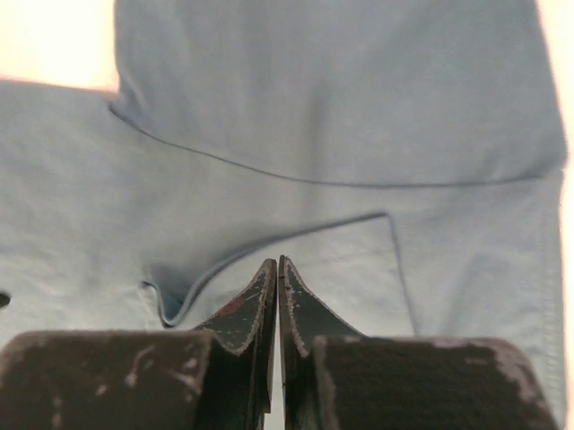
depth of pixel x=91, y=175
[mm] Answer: roughly 219 mm
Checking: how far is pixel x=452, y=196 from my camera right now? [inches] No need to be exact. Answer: roughly 7 in
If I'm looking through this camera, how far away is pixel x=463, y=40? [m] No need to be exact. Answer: roughly 0.16 m
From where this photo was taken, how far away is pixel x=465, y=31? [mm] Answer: roughly 160 mm
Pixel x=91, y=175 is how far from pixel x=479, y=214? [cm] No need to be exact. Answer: roughly 23 cm
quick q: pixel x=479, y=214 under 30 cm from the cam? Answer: yes
